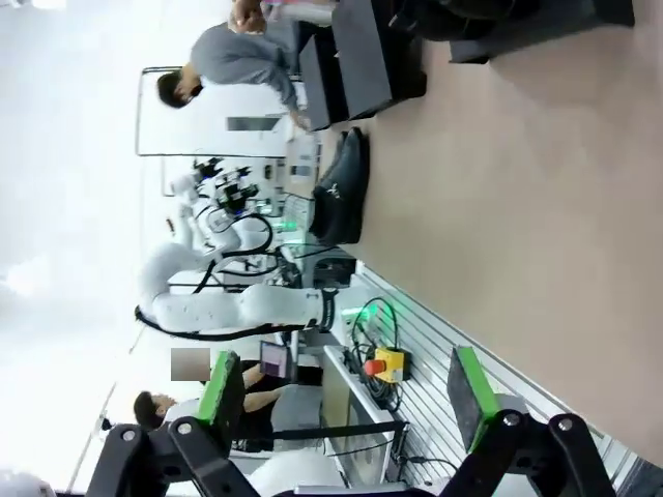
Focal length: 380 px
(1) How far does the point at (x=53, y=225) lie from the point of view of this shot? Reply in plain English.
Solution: Relative to the camera, the point at (x=53, y=225) sits at a depth of 3.71 m.
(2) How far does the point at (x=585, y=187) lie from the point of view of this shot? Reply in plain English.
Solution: Relative to the camera, the point at (x=585, y=187) sits at a depth of 0.28 m.
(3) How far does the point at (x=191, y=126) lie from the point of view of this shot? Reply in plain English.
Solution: Relative to the camera, the point at (x=191, y=126) sits at a depth of 4.14 m.
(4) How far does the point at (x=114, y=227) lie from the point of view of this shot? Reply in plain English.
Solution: Relative to the camera, the point at (x=114, y=227) sits at a depth of 4.03 m.
